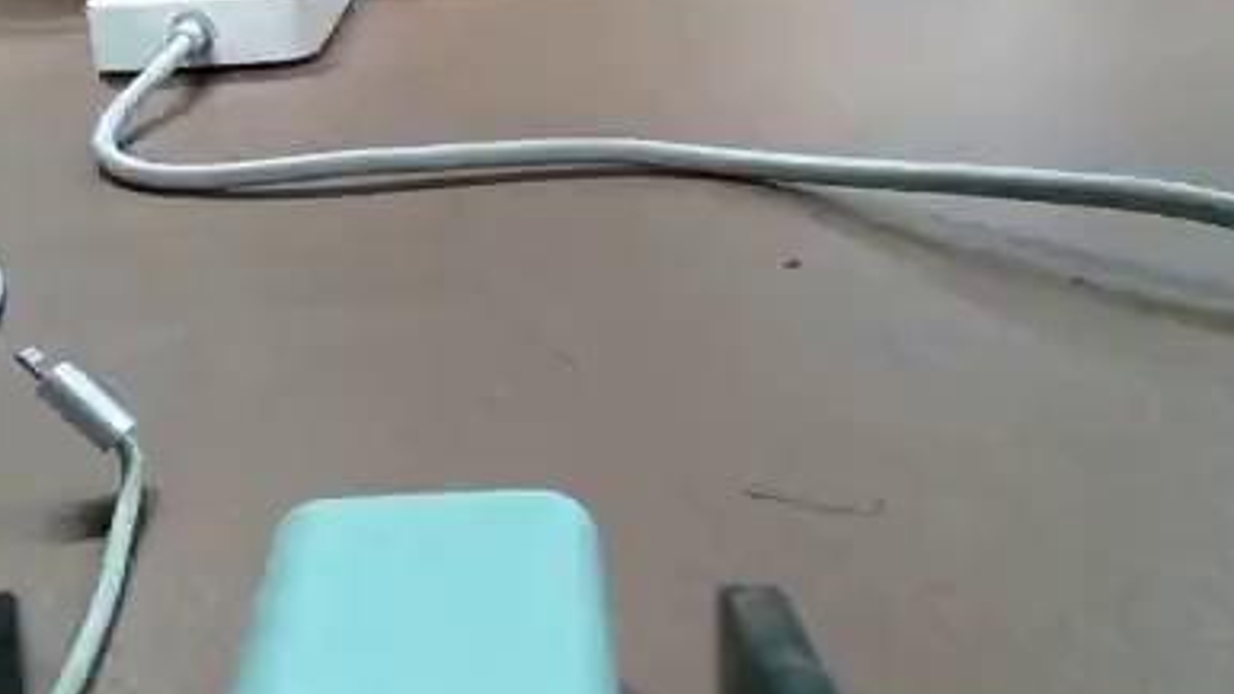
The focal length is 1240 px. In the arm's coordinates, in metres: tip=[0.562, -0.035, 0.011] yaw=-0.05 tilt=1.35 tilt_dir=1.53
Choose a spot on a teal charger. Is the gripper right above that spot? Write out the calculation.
Teal charger: pixel (417, 657)
Spot straight below the gripper: (380, 605)
Gap right in the image ≈ 0.006 m
Gap up in the image ≈ -0.025 m
Image right, in the arm's axes = (cos(yaw), sin(yaw)) = (cos(-0.05), sin(-0.05)) = (0.999, -0.050)
Image up, in the arm's axes = (-sin(yaw), cos(yaw)) = (0.050, 0.999)
Move = gap right × image right + gap up × image up = 0.006 × (0.999, -0.050) + (-0.025) × (0.050, 0.999) = (0.005, -0.025) m
Goal = tip + move = (0.562, -0.035) + (0.005, -0.025) = (0.567, -0.060) m
Length of the move = √(0.005² + (-0.025)²) = 0.025 m
Lined up (within 0.02 m)? 0.025 ≥ 0.02, so no
